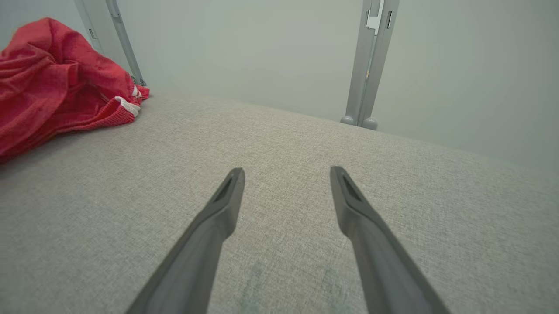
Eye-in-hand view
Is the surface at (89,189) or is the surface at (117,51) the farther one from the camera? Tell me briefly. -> My answer is the surface at (117,51).
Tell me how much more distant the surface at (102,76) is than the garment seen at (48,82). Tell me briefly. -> About 5 centimeters.
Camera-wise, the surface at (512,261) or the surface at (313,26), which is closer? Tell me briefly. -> the surface at (512,261)
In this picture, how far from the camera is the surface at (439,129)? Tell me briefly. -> It's 54 centimeters away.
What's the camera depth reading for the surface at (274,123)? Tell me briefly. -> 32 centimeters, roughly.
